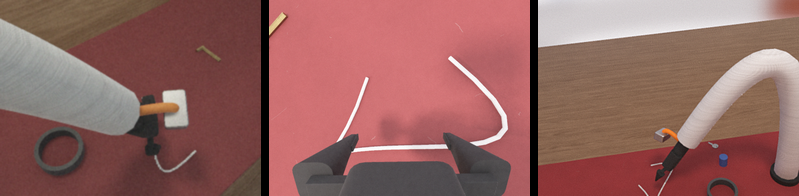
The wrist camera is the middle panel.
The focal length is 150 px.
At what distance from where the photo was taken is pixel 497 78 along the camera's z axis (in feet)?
0.428

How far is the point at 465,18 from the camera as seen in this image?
0.148m

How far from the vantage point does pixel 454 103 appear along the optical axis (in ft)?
0.457

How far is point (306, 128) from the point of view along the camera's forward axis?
19.6cm

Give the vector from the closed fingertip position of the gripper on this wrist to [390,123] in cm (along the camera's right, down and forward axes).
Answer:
(-1.1, -0.4, 3.5)

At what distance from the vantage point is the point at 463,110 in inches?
5.34

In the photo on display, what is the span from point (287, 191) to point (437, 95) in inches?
8.62

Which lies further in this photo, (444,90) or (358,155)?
(358,155)

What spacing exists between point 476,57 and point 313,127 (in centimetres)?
20.3

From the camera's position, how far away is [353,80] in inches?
7.19

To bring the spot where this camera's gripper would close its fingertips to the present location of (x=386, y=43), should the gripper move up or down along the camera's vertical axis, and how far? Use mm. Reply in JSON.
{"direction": "up", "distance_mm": 94}

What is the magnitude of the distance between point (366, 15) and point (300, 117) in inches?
6.28

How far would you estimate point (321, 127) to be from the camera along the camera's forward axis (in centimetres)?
18.8

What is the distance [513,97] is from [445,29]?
8.8 centimetres

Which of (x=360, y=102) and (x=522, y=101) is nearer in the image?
(x=522, y=101)

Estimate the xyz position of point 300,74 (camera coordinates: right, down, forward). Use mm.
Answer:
(-142, -34, 216)

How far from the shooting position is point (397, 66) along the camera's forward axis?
16.5 cm

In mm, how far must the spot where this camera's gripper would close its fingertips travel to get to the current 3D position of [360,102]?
73

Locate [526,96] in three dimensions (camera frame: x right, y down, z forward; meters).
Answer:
(0.102, -0.002, 0.121)

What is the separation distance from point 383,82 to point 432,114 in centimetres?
6.3

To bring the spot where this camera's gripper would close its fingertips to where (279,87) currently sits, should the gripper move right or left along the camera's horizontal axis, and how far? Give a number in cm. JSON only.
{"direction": "left", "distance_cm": 18.1}

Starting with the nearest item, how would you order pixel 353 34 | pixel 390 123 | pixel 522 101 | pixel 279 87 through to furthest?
pixel 522 101, pixel 390 123, pixel 353 34, pixel 279 87

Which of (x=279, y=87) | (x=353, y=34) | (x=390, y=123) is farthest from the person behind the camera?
(x=279, y=87)

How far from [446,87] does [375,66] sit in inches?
3.25

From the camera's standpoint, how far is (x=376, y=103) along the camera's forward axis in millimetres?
167

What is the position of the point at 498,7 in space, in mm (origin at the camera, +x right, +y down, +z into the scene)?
(91, -83, 139)
